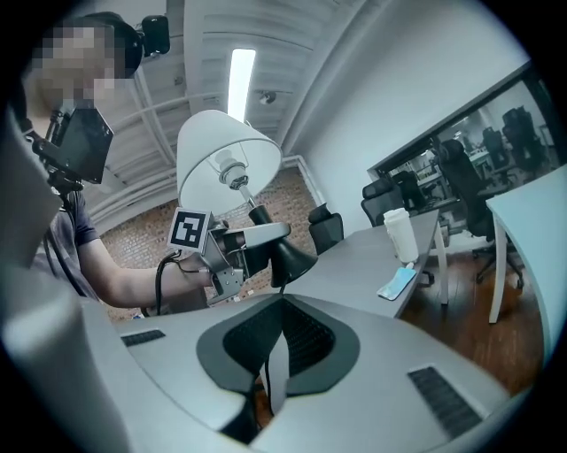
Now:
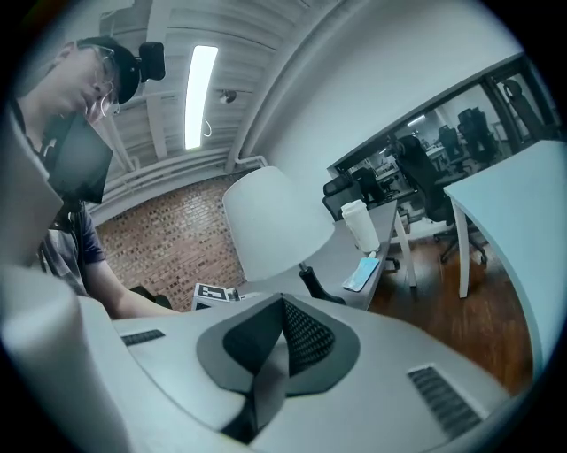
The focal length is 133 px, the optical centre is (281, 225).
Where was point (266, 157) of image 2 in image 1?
[304, 156]
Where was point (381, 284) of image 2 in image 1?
[413, 297]
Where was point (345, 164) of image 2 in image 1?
[386, 166]
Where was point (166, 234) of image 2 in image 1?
hidden
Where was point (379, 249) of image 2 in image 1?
[417, 260]
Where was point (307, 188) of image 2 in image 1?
[347, 191]
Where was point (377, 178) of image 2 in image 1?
[419, 182]
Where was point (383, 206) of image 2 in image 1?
[424, 215]
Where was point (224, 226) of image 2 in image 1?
hidden
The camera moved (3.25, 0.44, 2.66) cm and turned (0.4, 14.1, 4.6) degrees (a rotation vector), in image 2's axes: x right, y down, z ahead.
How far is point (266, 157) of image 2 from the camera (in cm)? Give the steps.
In image 1: (304, 156)
Lens distortion: small
Without the rotation = (304, 156) rotated by (-0.4, -14.1, -4.6) degrees = (266, 157)
Shift in x = 266 - 266 = 0 px, too small to triangulate
Depth: about 256.5 cm
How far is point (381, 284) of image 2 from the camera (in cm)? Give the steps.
In image 1: (413, 297)
Lens distortion: too large to triangulate
Depth: about 105.7 cm
